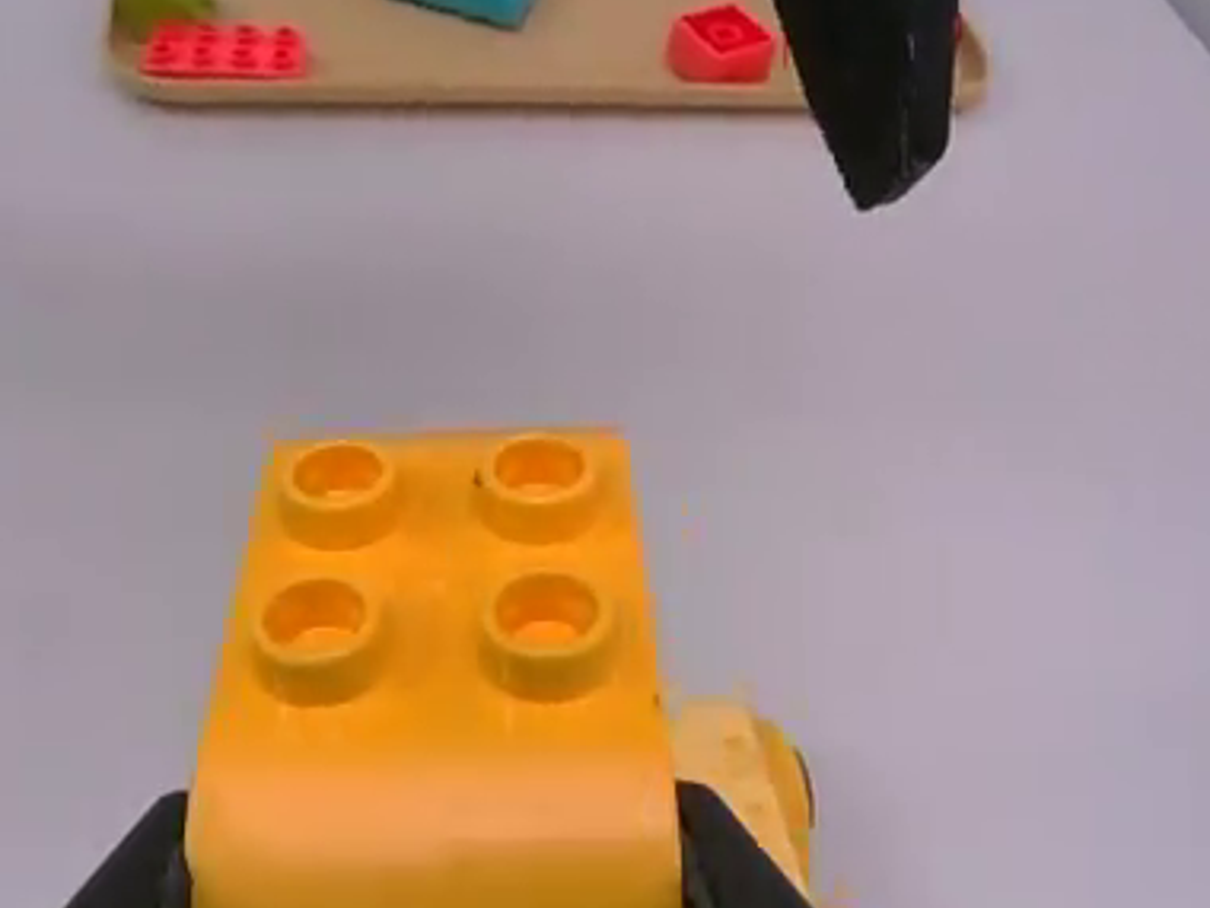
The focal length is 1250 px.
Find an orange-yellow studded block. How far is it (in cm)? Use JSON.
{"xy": [437, 842], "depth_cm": 7.9}
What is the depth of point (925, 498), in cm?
39.3
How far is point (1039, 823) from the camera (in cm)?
32.4
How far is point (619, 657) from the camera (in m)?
0.089
